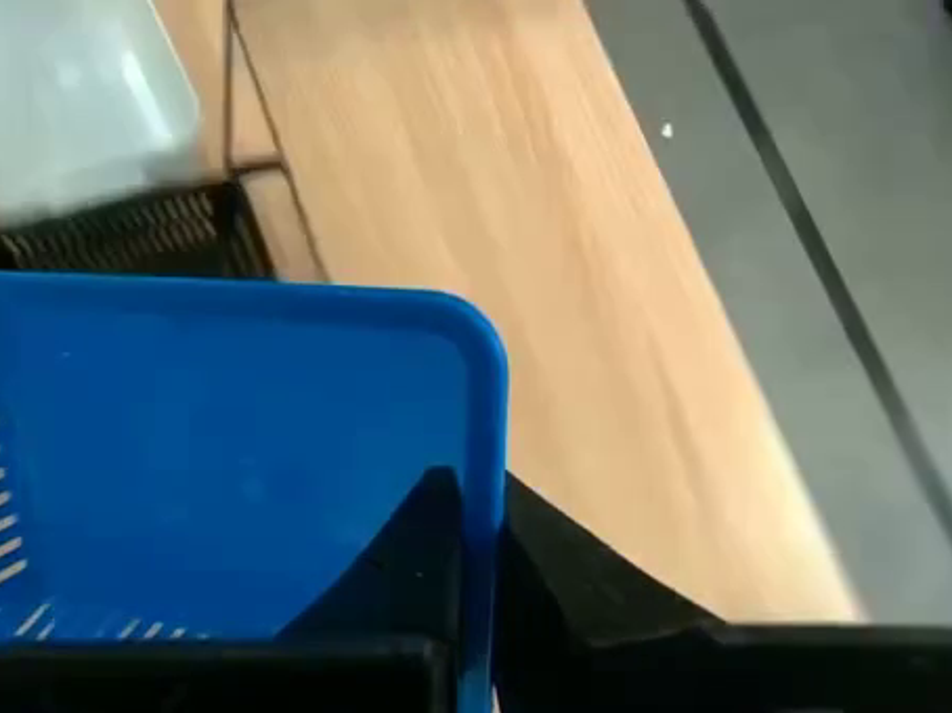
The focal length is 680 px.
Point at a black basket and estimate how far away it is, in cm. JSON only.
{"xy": [172, 231], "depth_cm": 42.4}
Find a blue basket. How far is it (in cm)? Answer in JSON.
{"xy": [47, 458], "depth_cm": 16.6}
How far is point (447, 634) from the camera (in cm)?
5.9
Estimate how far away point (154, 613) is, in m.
0.175
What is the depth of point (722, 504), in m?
0.322
